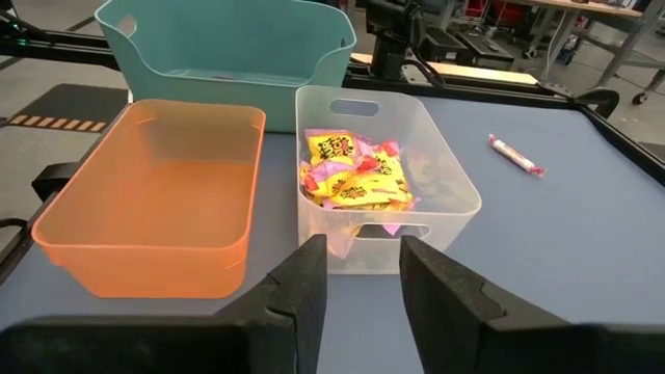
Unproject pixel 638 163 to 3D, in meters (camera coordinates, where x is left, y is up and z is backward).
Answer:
(-0.456, 0.037, -0.500)

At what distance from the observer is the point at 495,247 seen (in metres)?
0.33

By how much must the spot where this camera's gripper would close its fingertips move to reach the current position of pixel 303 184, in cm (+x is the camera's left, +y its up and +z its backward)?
(3.8, 2.2, -19.4)

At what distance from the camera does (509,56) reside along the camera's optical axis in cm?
206.8

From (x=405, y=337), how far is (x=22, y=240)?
31.0cm

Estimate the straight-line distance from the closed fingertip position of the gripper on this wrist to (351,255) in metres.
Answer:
0.16

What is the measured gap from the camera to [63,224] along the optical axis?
0.722 feet

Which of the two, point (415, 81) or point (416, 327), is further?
point (415, 81)

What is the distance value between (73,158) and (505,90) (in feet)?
5.76

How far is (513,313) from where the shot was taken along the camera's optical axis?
60 mm

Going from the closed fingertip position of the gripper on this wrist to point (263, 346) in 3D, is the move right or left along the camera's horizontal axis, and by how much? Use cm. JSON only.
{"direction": "left", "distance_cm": 1.9}

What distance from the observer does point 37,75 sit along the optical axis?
2063 mm

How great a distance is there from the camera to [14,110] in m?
1.74

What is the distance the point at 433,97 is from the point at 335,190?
373 millimetres

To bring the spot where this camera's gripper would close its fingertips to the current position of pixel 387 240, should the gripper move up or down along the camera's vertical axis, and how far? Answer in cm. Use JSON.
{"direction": "down", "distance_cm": 2.1}

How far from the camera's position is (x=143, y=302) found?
0.24 metres

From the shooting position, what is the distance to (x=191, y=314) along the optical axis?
0.24m

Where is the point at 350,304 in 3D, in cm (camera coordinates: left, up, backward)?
(-1.3, -9.1, -26.2)

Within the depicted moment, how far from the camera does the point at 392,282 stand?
283 mm

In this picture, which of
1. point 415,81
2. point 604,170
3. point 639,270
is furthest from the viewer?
point 415,81

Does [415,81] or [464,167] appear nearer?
[464,167]

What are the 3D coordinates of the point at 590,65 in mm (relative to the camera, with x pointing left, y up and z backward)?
(-2893, 1383, -3762)

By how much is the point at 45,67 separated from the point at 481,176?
9.180 ft

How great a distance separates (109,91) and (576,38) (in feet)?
14.69

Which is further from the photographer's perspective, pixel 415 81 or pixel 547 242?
pixel 415 81

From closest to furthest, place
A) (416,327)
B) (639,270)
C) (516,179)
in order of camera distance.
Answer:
1. (416,327)
2. (639,270)
3. (516,179)

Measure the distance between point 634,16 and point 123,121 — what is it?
4064mm
